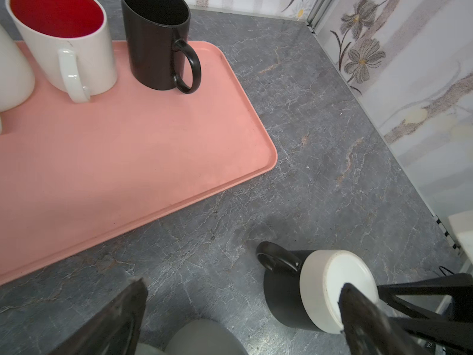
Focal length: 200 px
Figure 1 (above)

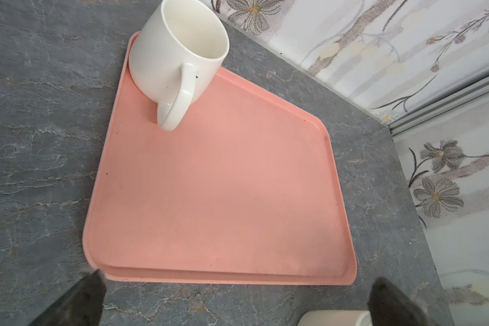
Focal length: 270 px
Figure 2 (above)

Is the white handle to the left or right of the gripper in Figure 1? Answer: Left
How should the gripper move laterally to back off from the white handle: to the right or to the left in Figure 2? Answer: Right
